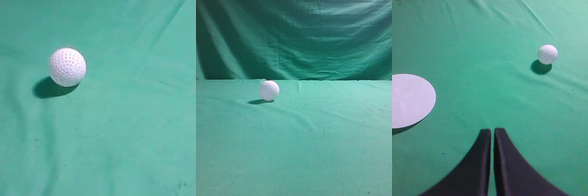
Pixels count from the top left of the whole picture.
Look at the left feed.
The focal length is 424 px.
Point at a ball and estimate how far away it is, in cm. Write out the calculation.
Position in the image: (69, 67)
Endpoints: (67, 48), (67, 87)
Apparent size = 87 - 48 = 39 px
True size ≈ 4.0 cm
Distance from the camera = focal length · true size / apparent size = 424 · 4.0 / 39 = 43.5 cm
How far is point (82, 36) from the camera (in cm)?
52.7
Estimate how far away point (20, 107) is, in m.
0.460
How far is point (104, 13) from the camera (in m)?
0.553
